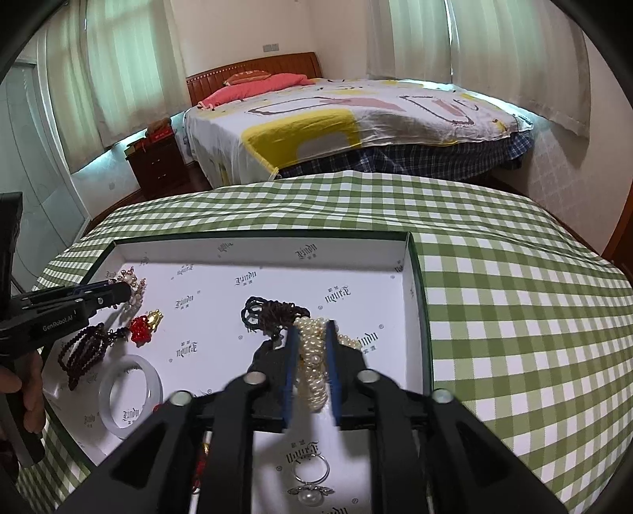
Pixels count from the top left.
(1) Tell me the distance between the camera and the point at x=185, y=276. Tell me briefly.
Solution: The point at x=185, y=276 is at a depth of 0.211 metres.
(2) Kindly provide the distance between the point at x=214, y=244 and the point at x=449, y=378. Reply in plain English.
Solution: Straight-line distance, the point at x=214, y=244 to the point at x=449, y=378: 0.208 metres.
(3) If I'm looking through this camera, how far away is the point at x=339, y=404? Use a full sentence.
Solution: Along the camera's viewing axis, the point at x=339, y=404 is 0.068 metres out.
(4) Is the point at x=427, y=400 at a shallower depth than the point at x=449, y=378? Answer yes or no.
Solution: Yes.
